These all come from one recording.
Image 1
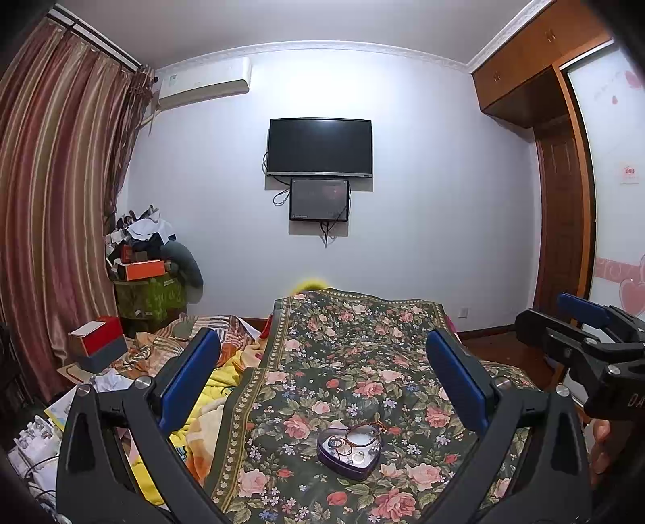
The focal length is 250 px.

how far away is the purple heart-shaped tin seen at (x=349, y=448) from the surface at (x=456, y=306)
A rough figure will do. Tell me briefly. Estimated: 1.9 m.
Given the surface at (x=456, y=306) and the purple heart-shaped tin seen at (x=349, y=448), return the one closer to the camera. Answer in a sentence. The purple heart-shaped tin seen at (x=349, y=448) sits closer.
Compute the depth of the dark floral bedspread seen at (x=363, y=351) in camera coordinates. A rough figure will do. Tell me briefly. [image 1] Approximately 0.7 m.
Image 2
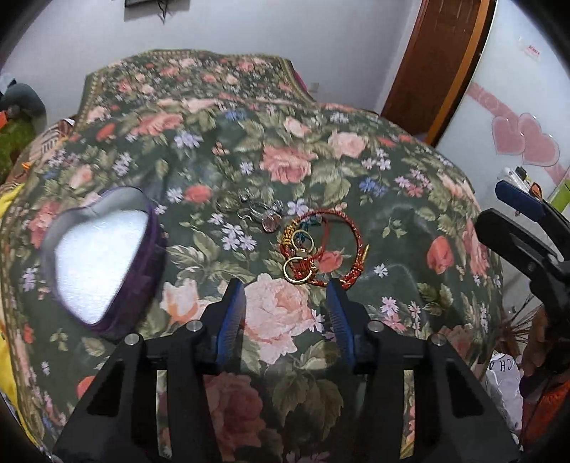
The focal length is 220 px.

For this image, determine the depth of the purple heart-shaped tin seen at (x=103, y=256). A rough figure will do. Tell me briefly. Estimated at 0.1 m.
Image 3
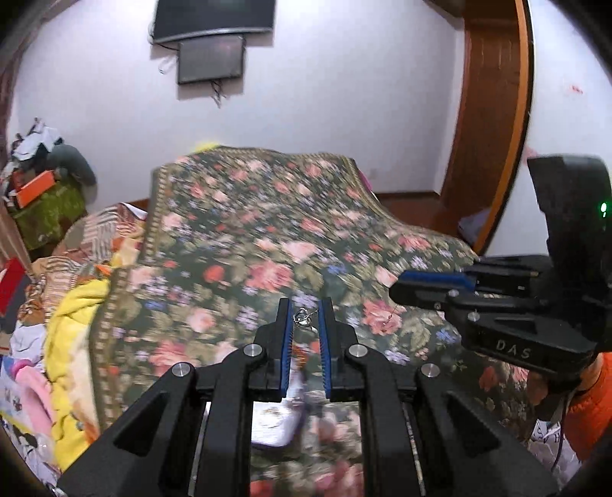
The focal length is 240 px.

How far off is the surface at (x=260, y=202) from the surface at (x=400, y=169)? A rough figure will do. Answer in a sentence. My estimate is 1.7 m.
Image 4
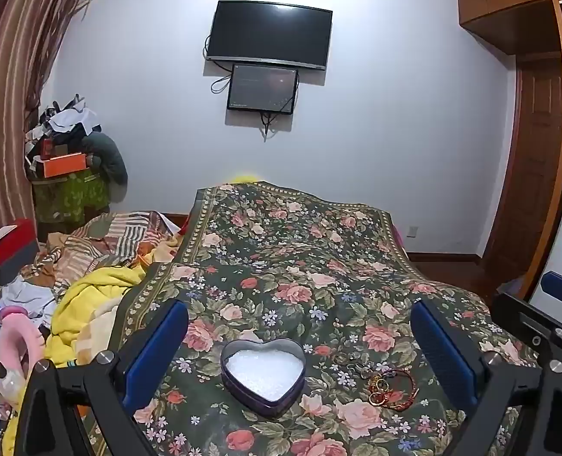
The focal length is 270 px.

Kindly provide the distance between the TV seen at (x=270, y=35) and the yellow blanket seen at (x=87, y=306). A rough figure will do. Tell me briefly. Looks like 1.6 m.
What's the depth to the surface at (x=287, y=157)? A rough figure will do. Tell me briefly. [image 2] 0.2 m.
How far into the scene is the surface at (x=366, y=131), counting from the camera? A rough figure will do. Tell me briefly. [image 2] Somewhere near 0.2 m.
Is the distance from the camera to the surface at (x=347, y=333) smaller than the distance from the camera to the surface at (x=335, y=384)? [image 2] yes
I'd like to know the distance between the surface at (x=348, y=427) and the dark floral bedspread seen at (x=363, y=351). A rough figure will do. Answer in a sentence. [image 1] I'd say 0.3 m.
